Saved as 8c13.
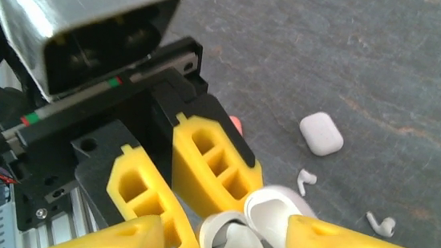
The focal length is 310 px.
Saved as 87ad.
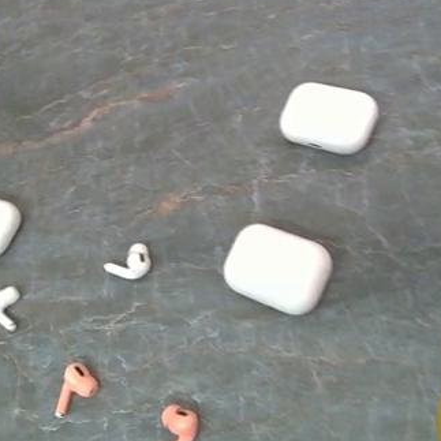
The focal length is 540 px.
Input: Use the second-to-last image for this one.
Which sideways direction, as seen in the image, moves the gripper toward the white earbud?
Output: right
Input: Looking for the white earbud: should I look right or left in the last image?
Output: left
